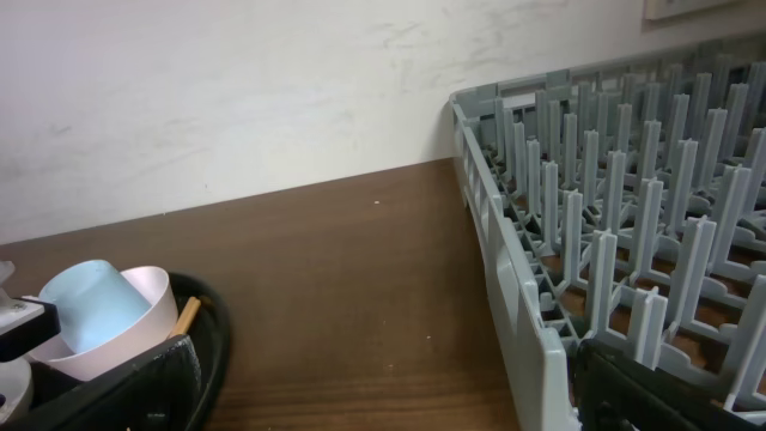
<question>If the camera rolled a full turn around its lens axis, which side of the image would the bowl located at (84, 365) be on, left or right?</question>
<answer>Left.</answer>
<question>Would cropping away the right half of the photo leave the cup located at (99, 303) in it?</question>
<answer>Yes.</answer>
